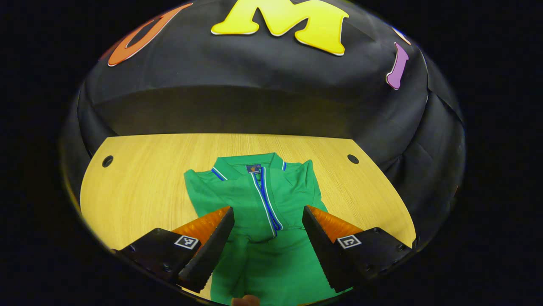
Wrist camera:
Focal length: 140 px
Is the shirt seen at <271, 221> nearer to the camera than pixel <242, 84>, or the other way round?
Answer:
The shirt seen at <271, 221>
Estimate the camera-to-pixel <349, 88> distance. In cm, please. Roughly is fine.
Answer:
32 centimeters
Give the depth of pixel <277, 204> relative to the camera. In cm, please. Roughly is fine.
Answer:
25 centimeters
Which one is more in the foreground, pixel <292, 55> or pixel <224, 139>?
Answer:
Pixel <292, 55>
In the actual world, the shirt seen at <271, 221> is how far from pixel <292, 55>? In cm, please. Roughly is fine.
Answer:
40 centimeters
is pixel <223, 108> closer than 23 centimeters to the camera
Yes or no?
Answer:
No
